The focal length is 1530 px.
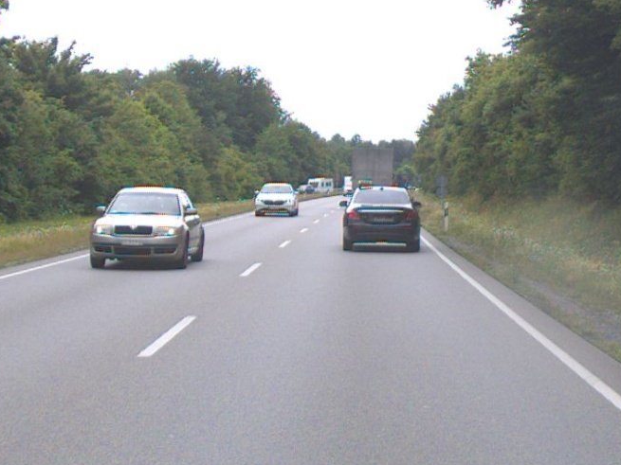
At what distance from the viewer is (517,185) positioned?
240 ft

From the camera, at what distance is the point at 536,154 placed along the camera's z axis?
205 ft

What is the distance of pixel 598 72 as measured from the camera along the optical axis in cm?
3693

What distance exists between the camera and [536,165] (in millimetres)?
61624

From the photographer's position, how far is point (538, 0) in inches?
1484

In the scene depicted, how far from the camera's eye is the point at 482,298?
20.8 metres

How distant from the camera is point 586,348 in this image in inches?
574
